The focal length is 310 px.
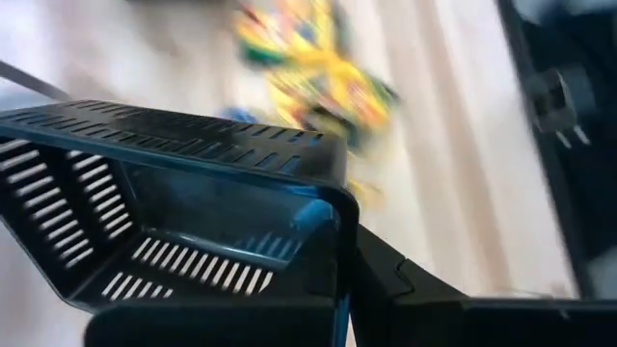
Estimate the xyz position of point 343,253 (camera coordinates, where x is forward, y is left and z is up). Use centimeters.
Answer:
(8.4, -0.9, -2.0)

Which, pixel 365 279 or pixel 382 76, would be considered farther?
pixel 382 76

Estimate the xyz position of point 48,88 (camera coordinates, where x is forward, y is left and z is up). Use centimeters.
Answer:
(36.5, 31.0, 10.5)

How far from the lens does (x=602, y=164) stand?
1.083 ft

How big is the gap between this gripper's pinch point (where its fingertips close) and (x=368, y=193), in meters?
0.233

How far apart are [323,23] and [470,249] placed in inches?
11.64

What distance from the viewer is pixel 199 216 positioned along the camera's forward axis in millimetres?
173

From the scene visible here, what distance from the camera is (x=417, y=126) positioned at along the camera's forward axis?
0.348 metres

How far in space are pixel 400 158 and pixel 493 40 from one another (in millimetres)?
183

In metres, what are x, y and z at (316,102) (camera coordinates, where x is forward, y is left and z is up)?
(0.335, -0.006, 0.080)

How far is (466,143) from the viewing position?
1.128 feet

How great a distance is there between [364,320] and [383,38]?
1.176 feet

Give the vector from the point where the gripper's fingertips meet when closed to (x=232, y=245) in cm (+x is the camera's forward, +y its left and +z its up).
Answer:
(6.7, 5.4, -1.9)

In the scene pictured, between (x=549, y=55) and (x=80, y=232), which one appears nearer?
(x=80, y=232)

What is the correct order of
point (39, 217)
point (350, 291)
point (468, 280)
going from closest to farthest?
point (350, 291), point (39, 217), point (468, 280)

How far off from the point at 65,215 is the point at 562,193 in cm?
42.8

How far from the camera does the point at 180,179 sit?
164 millimetres

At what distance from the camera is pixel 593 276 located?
0.317m

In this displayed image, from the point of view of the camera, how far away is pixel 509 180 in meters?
0.336

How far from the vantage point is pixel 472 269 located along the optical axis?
32.2 cm

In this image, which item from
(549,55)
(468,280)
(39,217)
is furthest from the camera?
(549,55)

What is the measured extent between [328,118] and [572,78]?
27.9 centimetres

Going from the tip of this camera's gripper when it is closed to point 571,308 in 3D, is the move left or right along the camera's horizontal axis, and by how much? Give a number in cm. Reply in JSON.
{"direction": "right", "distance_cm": 2.0}

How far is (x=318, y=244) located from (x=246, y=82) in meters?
0.314

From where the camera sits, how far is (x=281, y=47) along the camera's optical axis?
14.11 inches

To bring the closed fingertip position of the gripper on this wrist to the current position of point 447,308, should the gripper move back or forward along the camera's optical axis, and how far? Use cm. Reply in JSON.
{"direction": "back", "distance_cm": 6.9}

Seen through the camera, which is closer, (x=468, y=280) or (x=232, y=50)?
(x=468, y=280)
